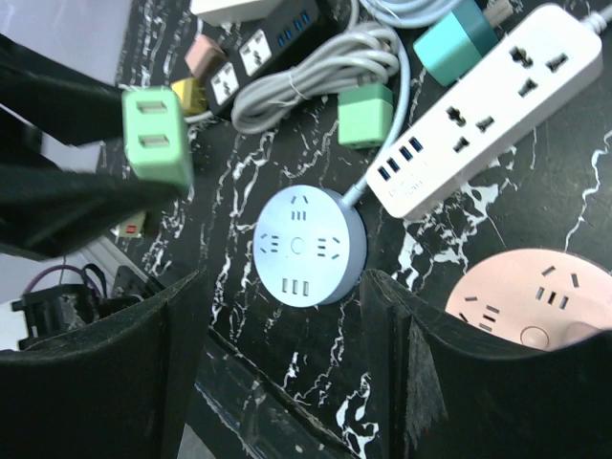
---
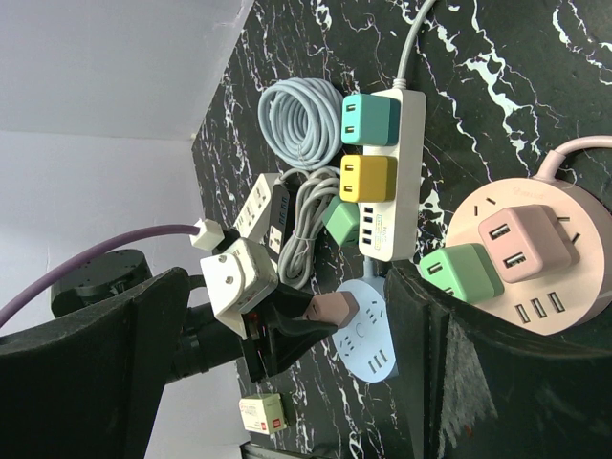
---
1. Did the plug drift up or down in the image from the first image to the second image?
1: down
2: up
1
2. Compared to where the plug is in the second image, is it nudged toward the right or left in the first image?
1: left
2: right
1
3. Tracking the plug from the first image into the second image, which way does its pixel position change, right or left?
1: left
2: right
2
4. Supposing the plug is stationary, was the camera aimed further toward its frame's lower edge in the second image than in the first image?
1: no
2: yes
1
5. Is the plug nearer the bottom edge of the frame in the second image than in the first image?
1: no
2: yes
2
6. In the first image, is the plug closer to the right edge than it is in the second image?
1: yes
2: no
2
